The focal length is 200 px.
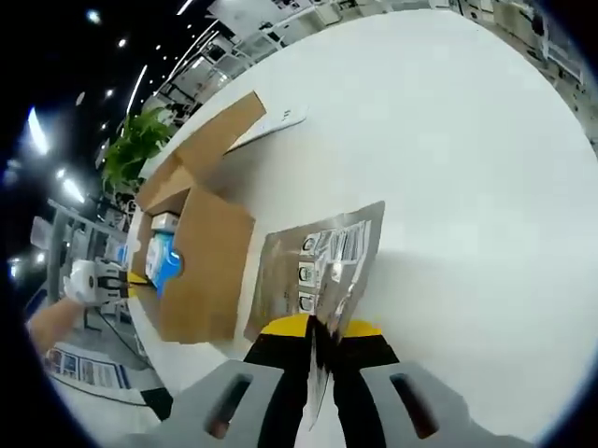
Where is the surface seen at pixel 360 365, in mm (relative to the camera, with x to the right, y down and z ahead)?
(18, 52, 60)

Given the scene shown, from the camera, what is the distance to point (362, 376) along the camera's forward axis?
0.170 feet

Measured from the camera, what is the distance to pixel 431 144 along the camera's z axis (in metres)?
0.191

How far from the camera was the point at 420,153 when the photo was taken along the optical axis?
0.663 ft

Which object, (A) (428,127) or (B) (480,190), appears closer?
(B) (480,190)

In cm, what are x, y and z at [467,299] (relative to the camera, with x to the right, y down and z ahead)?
(13.3, 6.1, 12.3)

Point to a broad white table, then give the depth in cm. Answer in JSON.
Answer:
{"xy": [449, 140], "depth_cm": 17.0}

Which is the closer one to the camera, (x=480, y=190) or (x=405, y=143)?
(x=480, y=190)

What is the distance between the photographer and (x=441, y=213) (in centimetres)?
16.8

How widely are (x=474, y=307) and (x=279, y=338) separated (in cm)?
15.7

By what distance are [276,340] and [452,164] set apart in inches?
8.72

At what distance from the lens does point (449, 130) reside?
0.170 metres

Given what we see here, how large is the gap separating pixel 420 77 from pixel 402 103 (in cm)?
6.5

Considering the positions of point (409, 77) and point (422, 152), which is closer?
point (422, 152)

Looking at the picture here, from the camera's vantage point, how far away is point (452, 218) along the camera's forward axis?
0.156 meters

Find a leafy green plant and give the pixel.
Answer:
(131,149)

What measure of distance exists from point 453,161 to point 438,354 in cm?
19.5

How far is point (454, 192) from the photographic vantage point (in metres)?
0.160

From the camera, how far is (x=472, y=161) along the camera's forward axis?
0.145 metres
